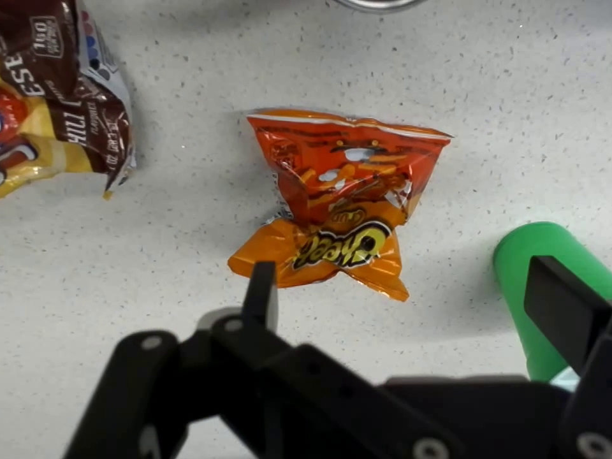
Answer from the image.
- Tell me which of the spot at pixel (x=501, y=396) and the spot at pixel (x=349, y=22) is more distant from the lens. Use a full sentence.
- Comparing the spot at pixel (x=501, y=396) with the spot at pixel (x=349, y=22), the object at greater depth is the spot at pixel (x=349, y=22).
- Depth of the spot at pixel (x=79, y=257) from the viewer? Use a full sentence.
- The distance between the camera and the spot at pixel (x=79, y=257) comes out to 328 millimeters.
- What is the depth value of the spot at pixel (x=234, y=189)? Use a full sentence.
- Looking through the camera, the spot at pixel (x=234, y=189) is about 300 millimeters away.
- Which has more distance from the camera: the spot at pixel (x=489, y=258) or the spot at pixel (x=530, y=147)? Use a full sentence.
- Between the spot at pixel (x=530, y=147) and the spot at pixel (x=489, y=258), the greater distance from the camera belongs to the spot at pixel (x=489, y=258).
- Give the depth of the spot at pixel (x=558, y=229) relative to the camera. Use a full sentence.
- Relative to the camera, the spot at pixel (x=558, y=229) sits at a depth of 322 millimeters.
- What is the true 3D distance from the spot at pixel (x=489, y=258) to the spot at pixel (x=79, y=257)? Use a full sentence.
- As the crow flies, the spot at pixel (x=489, y=258) to the spot at pixel (x=79, y=257) is 297 millimeters.
